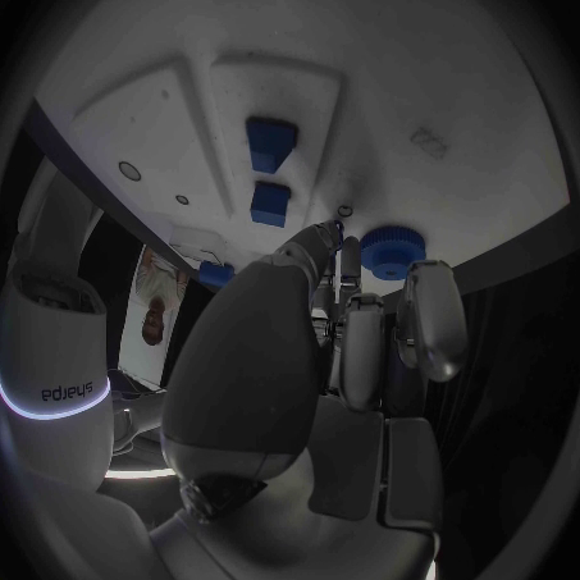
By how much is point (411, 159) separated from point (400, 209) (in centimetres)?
3.3

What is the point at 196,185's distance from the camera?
0.10 meters

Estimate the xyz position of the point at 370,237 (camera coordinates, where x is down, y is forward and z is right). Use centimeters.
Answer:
(-3.2, 12.1, 6.1)

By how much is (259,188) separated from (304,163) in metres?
0.03

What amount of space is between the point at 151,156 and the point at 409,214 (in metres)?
0.17

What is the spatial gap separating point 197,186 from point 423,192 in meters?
0.14

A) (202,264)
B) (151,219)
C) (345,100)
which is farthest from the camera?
(202,264)

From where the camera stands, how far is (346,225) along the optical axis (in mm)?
124

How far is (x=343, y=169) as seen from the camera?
8.1 cm

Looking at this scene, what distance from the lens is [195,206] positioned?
0.416 feet

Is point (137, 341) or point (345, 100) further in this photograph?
point (137, 341)

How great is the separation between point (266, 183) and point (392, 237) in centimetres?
8.8

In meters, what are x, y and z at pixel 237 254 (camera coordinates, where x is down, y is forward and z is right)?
(-0.040, 0.230, -0.072)

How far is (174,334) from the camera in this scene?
1.53 meters

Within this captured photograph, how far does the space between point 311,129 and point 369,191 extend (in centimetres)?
4.6

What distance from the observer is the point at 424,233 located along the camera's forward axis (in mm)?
100

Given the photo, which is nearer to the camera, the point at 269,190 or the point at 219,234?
the point at 269,190

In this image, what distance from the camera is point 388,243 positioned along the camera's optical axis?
0.360 ft

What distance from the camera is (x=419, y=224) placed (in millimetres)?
95

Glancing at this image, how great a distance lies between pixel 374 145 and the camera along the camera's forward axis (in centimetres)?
6.3

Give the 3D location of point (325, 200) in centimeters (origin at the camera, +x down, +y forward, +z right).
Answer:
(-4.7, 10.6, 2.3)

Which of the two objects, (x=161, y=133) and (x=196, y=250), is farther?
(x=196, y=250)

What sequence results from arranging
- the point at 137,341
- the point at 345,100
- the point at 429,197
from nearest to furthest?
the point at 345,100, the point at 429,197, the point at 137,341
